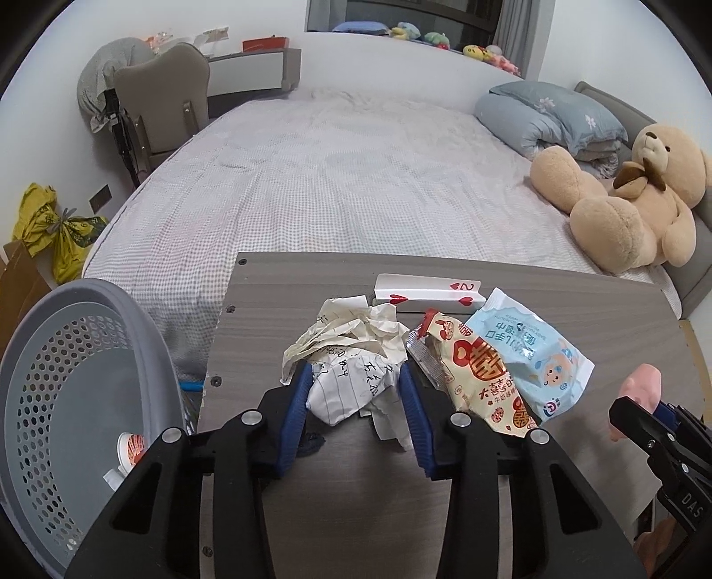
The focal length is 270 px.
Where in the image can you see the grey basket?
[67, 379]

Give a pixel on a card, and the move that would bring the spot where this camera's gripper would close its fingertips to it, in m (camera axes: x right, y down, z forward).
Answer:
(427,294), offset (0.052, -0.038, 0.064)

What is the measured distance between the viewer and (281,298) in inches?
7.84

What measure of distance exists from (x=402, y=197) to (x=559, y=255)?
1.182 feet

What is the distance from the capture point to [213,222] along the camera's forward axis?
0.39 meters

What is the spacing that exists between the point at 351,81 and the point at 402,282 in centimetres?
159.2

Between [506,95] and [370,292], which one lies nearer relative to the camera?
[370,292]

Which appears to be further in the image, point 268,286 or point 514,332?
point 268,286

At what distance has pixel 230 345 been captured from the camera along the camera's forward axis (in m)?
0.17

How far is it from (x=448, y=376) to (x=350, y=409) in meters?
0.07

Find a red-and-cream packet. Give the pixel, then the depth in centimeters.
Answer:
[472,372], 15.3 centimeters

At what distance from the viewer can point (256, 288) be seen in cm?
20.2

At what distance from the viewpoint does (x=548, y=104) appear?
0.78 meters

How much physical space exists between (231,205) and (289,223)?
0.404 ft

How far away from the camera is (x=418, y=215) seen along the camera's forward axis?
456mm

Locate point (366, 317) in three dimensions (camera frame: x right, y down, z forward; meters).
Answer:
(0.005, 0.010, 0.142)

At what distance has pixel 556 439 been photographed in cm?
14.3

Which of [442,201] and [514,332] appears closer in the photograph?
[514,332]

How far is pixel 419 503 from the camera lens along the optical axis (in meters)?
0.12

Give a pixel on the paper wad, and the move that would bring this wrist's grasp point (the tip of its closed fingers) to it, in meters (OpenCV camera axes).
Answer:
(349,389), offset (-0.003, 0.005, -0.016)

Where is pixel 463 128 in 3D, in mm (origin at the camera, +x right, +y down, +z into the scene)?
(495, -791, 1018)

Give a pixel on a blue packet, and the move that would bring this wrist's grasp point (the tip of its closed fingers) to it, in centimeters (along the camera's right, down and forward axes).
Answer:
(532, 352), offset (11.9, 0.2, 2.4)
